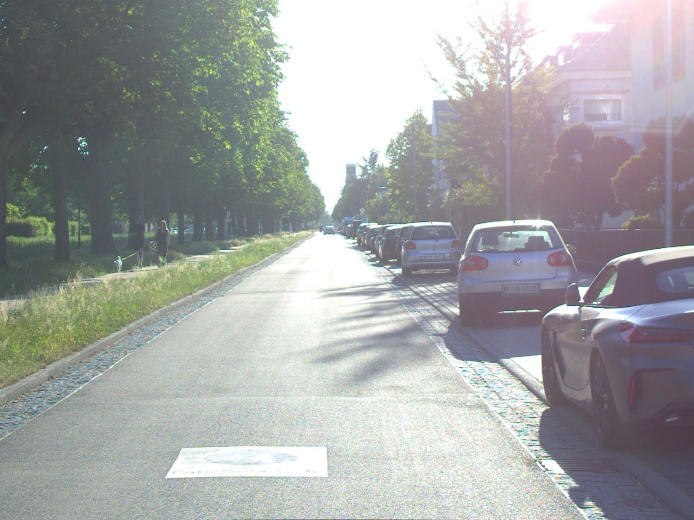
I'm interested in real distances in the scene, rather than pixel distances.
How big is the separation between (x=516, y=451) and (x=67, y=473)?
3033 millimetres

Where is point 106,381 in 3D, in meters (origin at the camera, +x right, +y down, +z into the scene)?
(-2.40, 1.20, 14.83)

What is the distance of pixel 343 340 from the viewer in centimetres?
1923

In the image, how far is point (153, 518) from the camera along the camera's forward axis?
7.90 metres

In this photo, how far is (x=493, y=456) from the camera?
10.0 m

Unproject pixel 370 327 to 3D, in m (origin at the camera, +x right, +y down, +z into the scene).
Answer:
(0.34, 0.98, 21.65)

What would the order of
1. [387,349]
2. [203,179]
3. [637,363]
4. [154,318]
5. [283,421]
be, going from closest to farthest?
[637,363]
[283,421]
[387,349]
[154,318]
[203,179]

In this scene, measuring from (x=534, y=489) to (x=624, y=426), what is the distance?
1.17m

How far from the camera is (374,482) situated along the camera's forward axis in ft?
29.4

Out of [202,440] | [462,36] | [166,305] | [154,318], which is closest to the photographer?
[202,440]

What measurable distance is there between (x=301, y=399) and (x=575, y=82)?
46974 millimetres

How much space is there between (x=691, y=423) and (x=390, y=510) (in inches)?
94.0

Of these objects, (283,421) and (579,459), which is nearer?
(579,459)

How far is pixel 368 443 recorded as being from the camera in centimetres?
1052

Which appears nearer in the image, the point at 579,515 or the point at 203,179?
the point at 579,515

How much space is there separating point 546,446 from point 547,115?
46465 millimetres

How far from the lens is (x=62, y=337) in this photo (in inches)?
719

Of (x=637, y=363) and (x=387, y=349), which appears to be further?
(x=387, y=349)

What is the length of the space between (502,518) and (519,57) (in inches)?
1764

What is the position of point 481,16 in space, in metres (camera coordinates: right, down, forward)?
(5.16, -9.25, 56.88)

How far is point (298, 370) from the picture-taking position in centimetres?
1553

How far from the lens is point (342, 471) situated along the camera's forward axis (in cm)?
928

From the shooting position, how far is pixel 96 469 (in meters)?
9.47
